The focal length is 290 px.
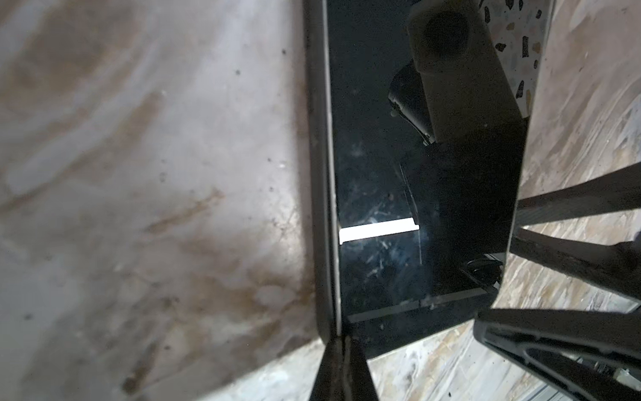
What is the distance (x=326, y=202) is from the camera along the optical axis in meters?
0.08

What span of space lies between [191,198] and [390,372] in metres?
0.12

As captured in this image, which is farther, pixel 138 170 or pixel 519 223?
pixel 519 223

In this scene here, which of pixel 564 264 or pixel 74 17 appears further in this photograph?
pixel 564 264

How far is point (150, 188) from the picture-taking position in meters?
0.07

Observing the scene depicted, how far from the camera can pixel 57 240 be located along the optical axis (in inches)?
2.58

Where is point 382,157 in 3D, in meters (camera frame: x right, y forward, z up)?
(0.018, 0.081, 0.011)

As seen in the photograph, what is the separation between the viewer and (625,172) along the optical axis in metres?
0.09

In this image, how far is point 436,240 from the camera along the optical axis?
0.10 meters

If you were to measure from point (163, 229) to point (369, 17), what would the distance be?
0.227ft

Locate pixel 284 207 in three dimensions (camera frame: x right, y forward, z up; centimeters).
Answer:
(-1.0, 8.3, -0.2)

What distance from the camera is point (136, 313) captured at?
0.253 ft

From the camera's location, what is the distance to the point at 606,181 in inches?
3.69

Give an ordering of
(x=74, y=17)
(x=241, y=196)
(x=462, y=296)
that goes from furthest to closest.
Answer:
(x=462, y=296), (x=241, y=196), (x=74, y=17)

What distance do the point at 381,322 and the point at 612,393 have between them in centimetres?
7.2

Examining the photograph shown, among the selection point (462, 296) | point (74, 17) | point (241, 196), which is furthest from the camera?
point (462, 296)

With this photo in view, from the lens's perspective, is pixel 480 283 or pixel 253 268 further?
pixel 480 283

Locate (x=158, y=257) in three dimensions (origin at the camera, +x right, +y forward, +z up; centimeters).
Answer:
(-3.9, 7.5, -1.3)

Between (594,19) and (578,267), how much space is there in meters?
0.10

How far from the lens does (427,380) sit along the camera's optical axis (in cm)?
14.8

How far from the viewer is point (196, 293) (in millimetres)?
82

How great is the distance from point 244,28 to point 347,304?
0.08 metres

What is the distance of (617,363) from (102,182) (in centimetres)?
13.0
